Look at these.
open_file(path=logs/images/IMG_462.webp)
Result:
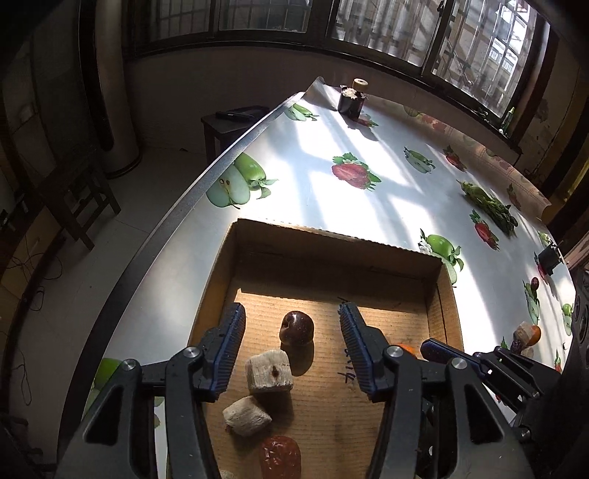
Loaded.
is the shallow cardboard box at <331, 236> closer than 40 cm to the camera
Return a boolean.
true

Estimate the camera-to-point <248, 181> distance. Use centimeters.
24.8 cm, roughly.

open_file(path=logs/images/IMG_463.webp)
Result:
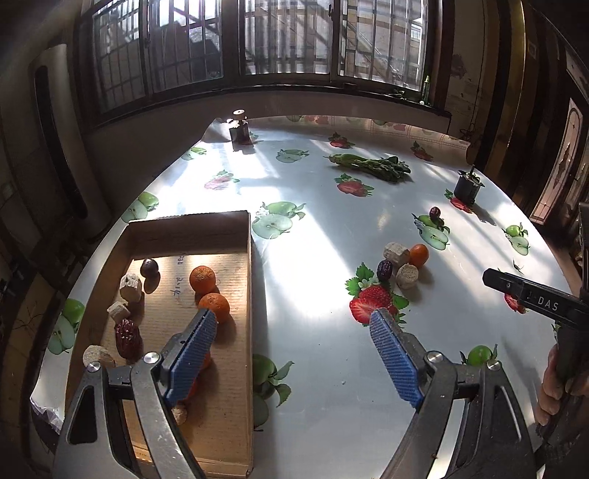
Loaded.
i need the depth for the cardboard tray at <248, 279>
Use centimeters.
Approximately 22.2 cm.

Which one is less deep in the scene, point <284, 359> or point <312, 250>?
Point <284, 359> is closer to the camera.

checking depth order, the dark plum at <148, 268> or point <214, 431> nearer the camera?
Point <214, 431>, it seems.

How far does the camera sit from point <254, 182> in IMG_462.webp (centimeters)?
Point <254, 182> in IMG_462.webp sits about 25.3 cm away.

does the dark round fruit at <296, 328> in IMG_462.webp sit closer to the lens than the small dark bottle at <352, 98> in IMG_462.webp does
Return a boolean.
true

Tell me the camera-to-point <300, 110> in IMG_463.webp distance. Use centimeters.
The camera is 112.3 cm from point <300, 110> in IMG_463.webp.

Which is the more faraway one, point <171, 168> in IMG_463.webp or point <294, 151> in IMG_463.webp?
Point <294, 151> in IMG_463.webp, by depth.

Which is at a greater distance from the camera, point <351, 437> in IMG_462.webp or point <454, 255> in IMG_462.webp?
Point <454, 255> in IMG_462.webp, by depth.

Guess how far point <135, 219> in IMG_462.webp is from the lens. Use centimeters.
Roughly 110.3 cm.

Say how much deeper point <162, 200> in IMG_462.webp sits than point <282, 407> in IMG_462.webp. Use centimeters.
Depth difference is 108.7 cm.

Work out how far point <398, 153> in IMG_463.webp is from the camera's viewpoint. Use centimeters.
Roughly 58.2 cm from the viewpoint.

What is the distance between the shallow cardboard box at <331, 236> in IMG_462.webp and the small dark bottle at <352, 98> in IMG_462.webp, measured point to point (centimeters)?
It's about 40.9 cm.

